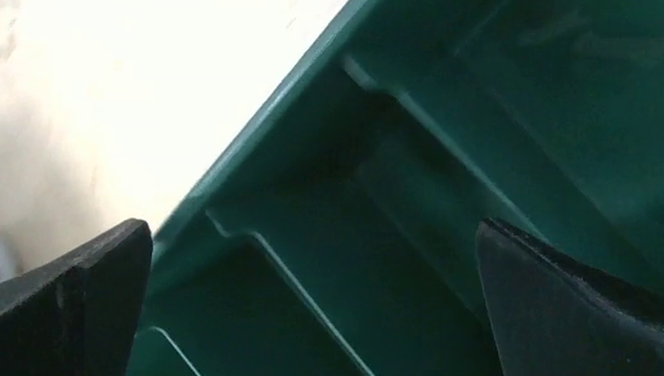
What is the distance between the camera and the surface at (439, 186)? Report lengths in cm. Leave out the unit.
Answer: 20.1
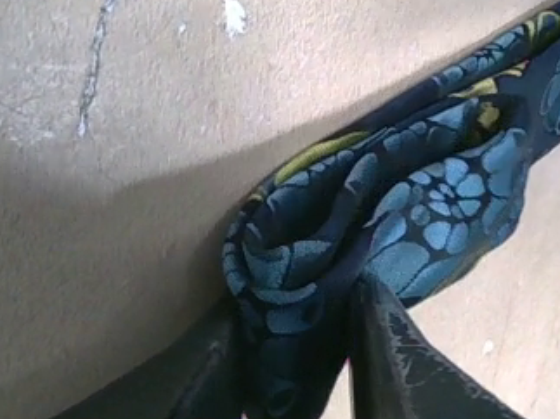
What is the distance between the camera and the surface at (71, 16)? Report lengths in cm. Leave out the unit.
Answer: 11.0
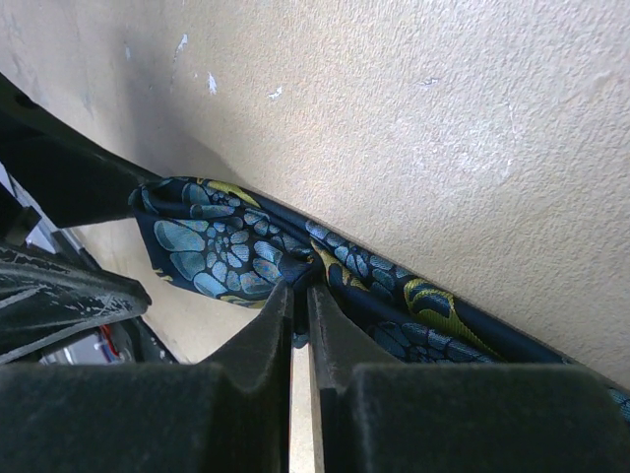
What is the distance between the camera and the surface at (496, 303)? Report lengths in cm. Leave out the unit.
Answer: 10.5
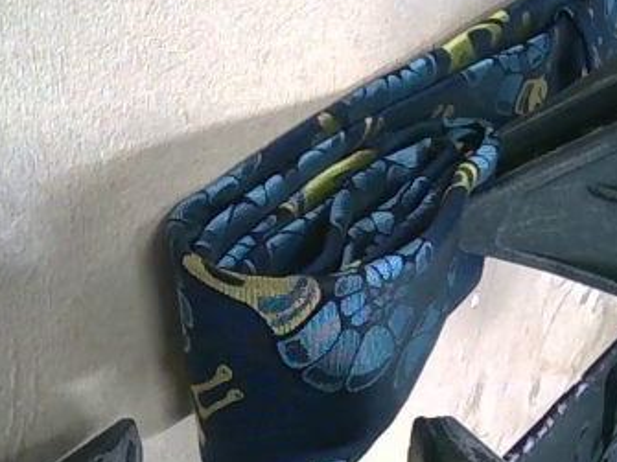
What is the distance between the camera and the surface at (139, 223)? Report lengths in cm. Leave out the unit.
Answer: 15.1
